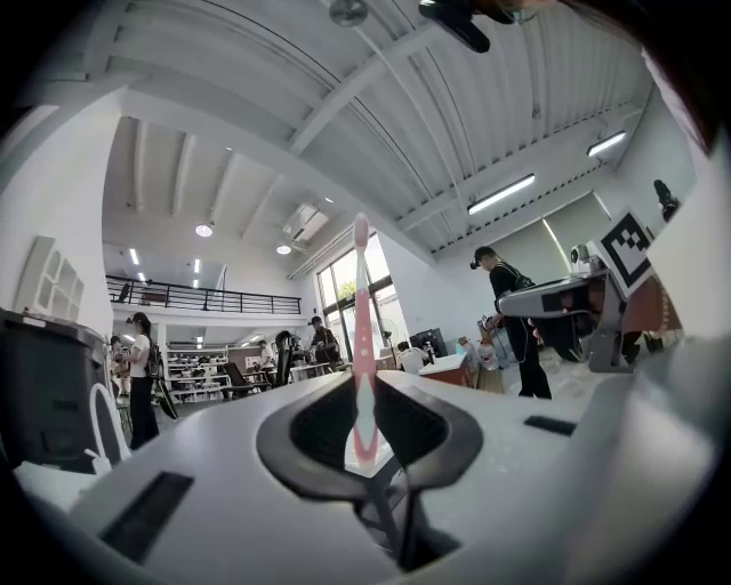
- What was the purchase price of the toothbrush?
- The photo cannot show that.
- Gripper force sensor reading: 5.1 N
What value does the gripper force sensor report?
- 5.1 N
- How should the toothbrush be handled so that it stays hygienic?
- It should be held by the handle, without touching the bristles.
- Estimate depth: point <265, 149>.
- 0.99 m
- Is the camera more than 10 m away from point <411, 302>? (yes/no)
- No
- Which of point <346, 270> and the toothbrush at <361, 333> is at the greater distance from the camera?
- Point <346, 270>
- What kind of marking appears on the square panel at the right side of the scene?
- A black-and-white fiducial-style pattern.
